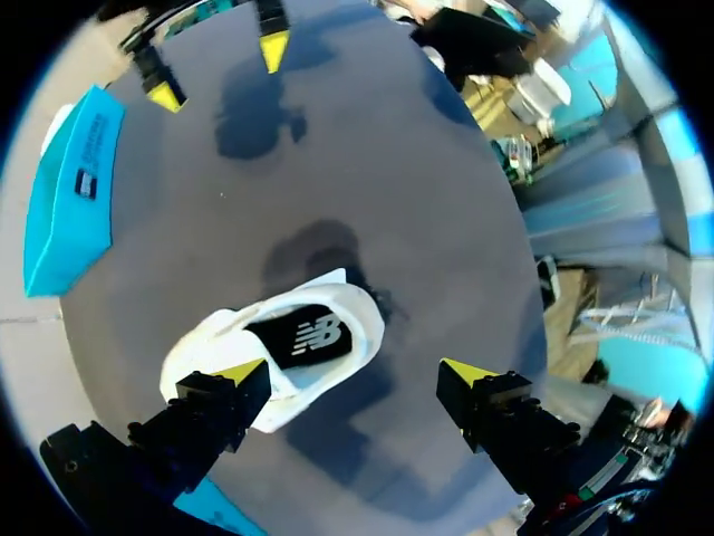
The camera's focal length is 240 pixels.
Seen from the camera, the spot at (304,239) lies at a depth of 26.5 cm.
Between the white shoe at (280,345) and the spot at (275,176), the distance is 19.8 cm.
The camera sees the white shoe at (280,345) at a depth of 22.4 cm.
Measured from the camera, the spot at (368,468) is 26.5 cm away.
